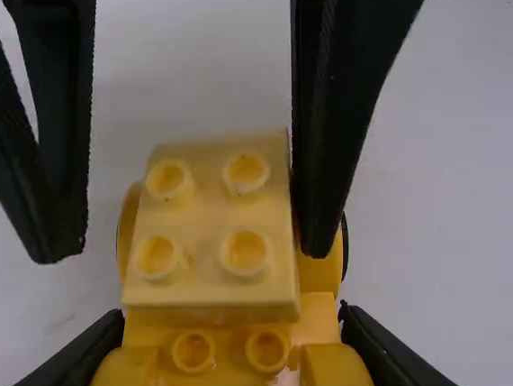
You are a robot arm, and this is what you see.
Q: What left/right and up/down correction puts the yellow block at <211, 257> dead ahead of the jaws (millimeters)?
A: 5 mm to the left, 31 mm up
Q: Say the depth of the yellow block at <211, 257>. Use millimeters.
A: 71 mm
